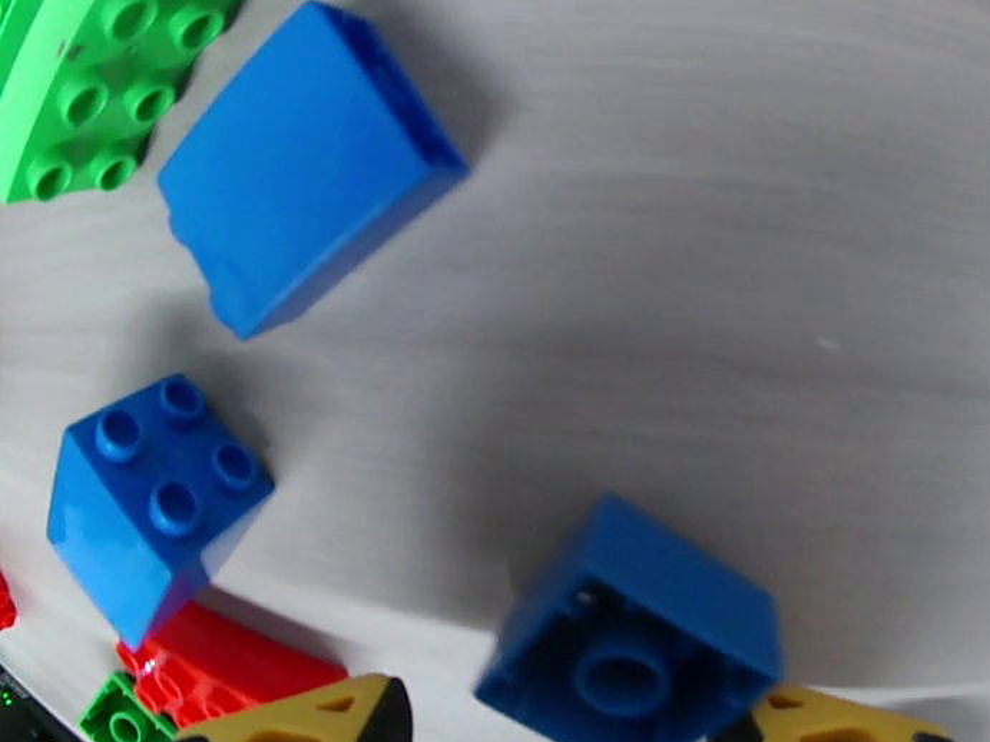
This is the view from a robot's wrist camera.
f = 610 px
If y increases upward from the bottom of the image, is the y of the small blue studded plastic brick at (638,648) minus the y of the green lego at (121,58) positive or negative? negative
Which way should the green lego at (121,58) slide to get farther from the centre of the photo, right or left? left
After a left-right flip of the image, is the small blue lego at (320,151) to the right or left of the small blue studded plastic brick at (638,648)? right
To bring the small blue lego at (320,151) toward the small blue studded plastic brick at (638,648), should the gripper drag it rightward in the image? yes
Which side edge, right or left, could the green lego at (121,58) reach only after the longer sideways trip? right
